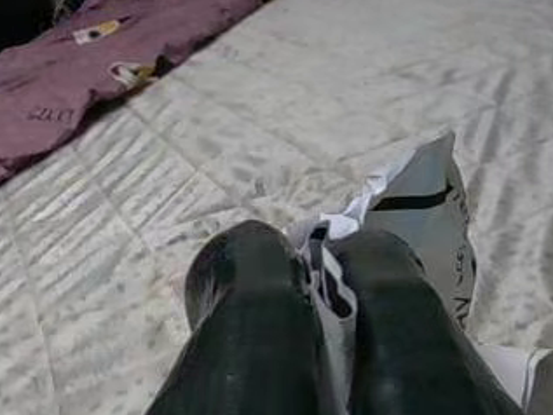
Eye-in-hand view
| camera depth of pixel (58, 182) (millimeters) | 777 |
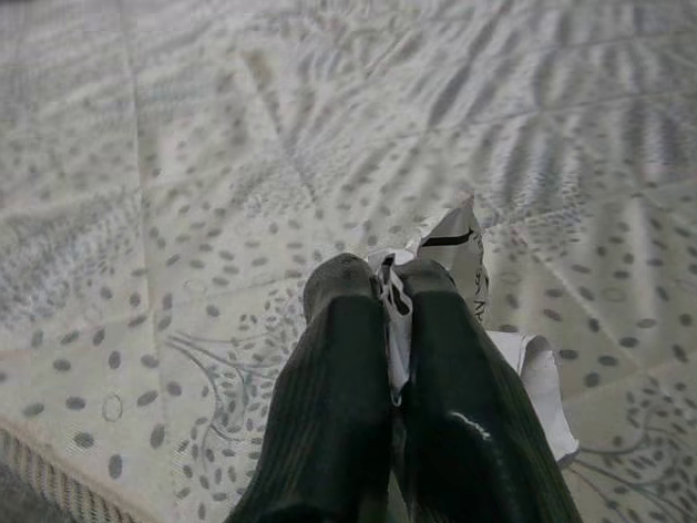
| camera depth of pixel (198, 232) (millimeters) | 255 |
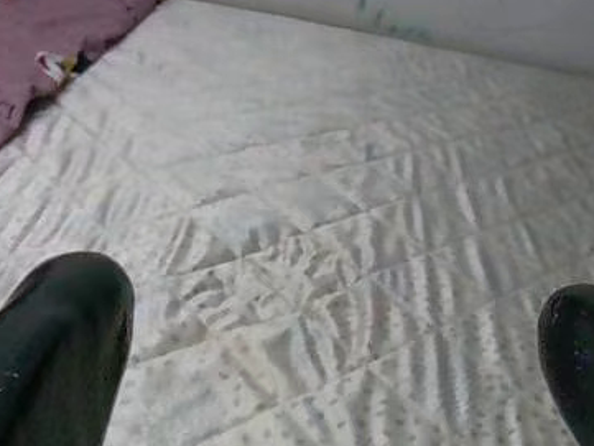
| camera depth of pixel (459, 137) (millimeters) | 1024 |
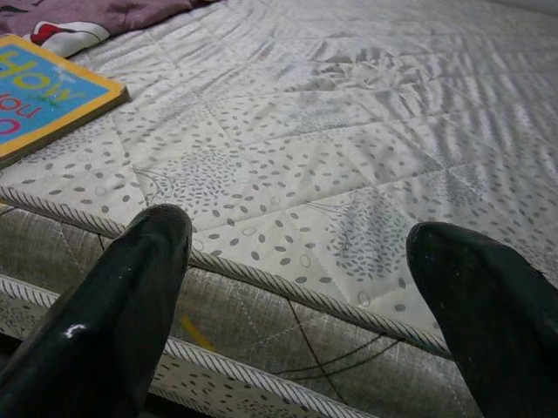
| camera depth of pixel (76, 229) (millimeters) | 255 |
